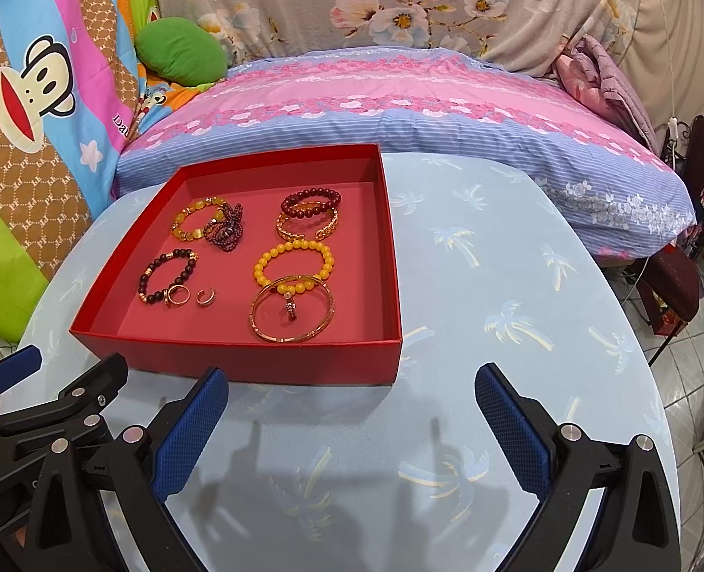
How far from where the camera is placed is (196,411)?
0.08m

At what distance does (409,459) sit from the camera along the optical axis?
150mm

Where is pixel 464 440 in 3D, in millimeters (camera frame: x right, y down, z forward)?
(66, 90, 153)

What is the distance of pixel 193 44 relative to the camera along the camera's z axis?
61.3 cm

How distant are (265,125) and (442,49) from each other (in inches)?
32.06

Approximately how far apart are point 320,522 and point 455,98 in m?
0.65

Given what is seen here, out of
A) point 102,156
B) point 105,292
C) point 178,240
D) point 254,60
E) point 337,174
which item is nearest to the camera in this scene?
point 105,292

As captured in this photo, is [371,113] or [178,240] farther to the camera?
[371,113]

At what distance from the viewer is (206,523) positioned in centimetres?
12.3

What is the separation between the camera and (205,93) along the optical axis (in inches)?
26.31

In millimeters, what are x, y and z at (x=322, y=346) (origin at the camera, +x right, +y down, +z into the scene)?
(-14, 29, 143)

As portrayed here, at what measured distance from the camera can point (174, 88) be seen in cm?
61.6

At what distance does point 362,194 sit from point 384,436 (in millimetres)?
242

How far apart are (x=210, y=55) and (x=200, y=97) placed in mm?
218

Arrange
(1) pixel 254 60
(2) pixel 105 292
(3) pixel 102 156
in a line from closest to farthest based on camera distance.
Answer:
(2) pixel 105 292, (3) pixel 102 156, (1) pixel 254 60

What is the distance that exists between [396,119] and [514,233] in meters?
0.25

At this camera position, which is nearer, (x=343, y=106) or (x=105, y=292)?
(x=105, y=292)

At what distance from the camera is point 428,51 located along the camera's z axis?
0.82 m

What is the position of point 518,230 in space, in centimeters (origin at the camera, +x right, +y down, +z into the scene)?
(16.6, -5.5, 27.0)

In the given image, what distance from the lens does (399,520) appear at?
127mm

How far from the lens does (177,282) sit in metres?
0.24

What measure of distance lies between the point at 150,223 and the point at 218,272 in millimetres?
105

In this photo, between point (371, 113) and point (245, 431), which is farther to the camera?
point (371, 113)
